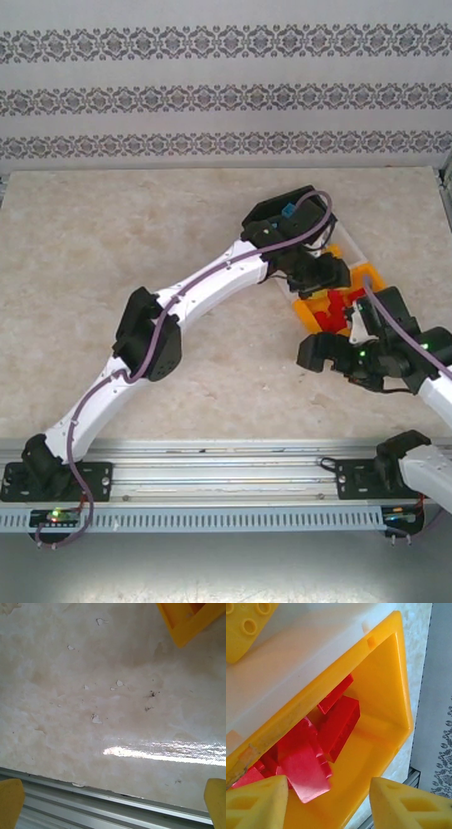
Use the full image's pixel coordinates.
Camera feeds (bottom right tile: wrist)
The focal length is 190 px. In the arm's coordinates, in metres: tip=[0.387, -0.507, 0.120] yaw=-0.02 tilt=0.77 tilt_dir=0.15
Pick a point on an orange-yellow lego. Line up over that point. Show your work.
Orange-yellow lego: at (237, 626)
Spot straight below the gripper: (314, 774)
Error right in the image: about -0.010 m
Error up in the image: about 0.078 m
Image right, in the arm's axes = (cos(yaw), sin(yaw)) = (cos(-0.02), sin(-0.02)) = (1.000, -0.020)
Image up, in the arm's axes = (-sin(yaw), cos(yaw)) = (0.020, 1.000)
Move = error right * image right + error up * image up = -0.010 * (1.000, -0.020) + 0.078 * (0.020, 1.000) = (-0.008, 0.078) m
Goal = tip + move = (0.387, -0.507) + (-0.008, 0.078) = (0.379, -0.429) m
Distance to move = sqrt((-0.008)^2 + 0.078^2) = 0.078 m
Already lined up (within 0.02 m)? 0.078 >= 0.02, so no
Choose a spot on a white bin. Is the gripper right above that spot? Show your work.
White bin: at (275, 683)
Spot straight below the gripper: (314, 774)
Error right in the image: about -0.015 m
Error up in the image: about 0.051 m
Image right, in the arm's axes = (cos(yaw), sin(yaw)) = (cos(-0.02), sin(-0.02)) = (1.000, -0.020)
Image up, in the arm's axes = (-sin(yaw), cos(yaw)) = (0.020, 1.000)
Move = error right * image right + error up * image up = -0.015 * (1.000, -0.020) + 0.051 * (0.020, 1.000) = (-0.014, 0.051) m
Goal = tip + move = (0.387, -0.507) + (-0.014, 0.051) = (0.373, -0.456) m
Distance to move = sqrt((-0.014)^2 + 0.051^2) = 0.053 m
Lined up (within 0.02 m)? 0.053 >= 0.02, so no
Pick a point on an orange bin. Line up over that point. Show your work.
Orange bin: at (387, 692)
Spot straight below the gripper: (314, 774)
Error right in the image: about 0.097 m
Error up in the image: about 0.030 m
Image right, in the arm's axes = (cos(yaw), sin(yaw)) = (cos(-0.02), sin(-0.02)) = (1.000, -0.020)
Image up, in the arm's axes = (-sin(yaw), cos(yaw)) = (0.020, 1.000)
Move = error right * image right + error up * image up = 0.097 * (1.000, -0.020) + 0.030 * (0.020, 1.000) = (0.098, 0.028) m
Goal = tip + move = (0.387, -0.507) + (0.098, 0.028) = (0.485, -0.479) m
Distance to move = sqrt(0.098^2 + 0.028^2) = 0.102 m
Already lined up (within 0.02 m)? 0.102 >= 0.02, so no
